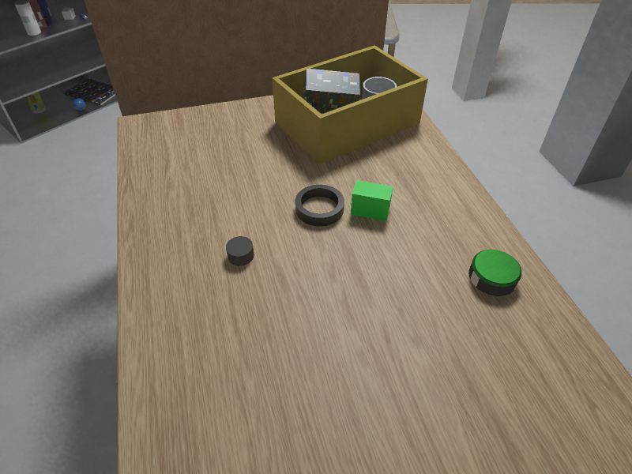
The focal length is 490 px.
1. How much greater is the camera distance to the box @ <330, 89> than to the can @ <494, 272>? [m] Number only.
0.238
2. How much greater is the camera distance to the point at <424, 162> than to the cylinder @ <239, 250>? [m] Number only.
0.222
3. How much greater is the camera distance to the point at <208, 94> than to the point at <378, 129>? [m] Number only.
0.273
4. How much greater is the camera distance to the point at <287, 66> than to the point at <475, 286>? [m] Number only.
0.560
5. How much greater is the camera distance to the point at <7, 397> than to the point at <288, 118>? [m] Number only.
0.246
6. Please compute the straight-line distance between the can @ <494, 272> and the cylinder @ <239, 250>. [m] Number only.
0.451
7. If you measured straight from the point at <7, 397> to the point at <287, 66> with a ruler, what would you get? [m] Number only.
1.238
